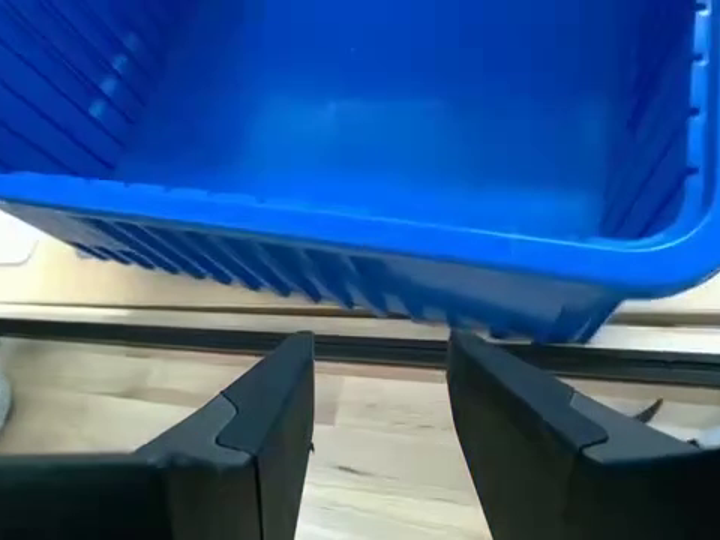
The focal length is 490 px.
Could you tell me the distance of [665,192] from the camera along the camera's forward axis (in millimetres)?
253

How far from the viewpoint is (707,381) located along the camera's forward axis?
35.0 centimetres

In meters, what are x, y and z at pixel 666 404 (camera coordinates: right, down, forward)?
(0.217, 0.095, 0.351)

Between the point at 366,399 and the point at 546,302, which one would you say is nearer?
the point at 546,302

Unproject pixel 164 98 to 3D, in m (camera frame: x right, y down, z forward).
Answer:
(-0.221, -0.194, 0.537)

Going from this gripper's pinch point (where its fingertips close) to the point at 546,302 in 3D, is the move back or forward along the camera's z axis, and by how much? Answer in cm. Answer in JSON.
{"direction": "forward", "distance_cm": 17.5}

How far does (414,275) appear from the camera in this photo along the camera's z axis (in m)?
0.287

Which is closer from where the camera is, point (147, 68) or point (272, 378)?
point (272, 378)

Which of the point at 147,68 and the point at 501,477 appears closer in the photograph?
the point at 501,477

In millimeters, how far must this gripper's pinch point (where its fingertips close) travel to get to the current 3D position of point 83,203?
256

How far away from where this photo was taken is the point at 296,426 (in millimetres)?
77

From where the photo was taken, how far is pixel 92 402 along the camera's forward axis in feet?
1.658

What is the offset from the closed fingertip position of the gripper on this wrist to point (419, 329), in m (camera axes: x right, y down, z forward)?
(0.046, 0.033, 0.322)

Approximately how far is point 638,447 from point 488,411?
0.027 m

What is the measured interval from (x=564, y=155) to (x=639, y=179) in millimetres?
103

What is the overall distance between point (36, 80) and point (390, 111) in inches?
12.95

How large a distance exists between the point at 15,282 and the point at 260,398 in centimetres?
72.3

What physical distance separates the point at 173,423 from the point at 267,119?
31.8 cm

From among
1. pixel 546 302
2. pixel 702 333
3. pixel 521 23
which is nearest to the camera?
pixel 546 302

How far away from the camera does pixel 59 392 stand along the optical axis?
526 mm

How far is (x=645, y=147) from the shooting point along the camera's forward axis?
1.052 ft

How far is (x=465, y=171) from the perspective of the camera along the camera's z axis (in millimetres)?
423

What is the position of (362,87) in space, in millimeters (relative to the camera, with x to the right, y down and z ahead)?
(2, -179, 479)

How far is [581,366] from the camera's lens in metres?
0.377

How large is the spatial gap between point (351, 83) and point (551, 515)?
473 millimetres

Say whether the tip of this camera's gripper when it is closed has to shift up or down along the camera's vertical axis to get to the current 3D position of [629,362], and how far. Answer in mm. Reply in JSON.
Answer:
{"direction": "down", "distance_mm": 50}

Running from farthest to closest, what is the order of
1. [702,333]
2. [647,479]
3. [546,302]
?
[702,333], [546,302], [647,479]
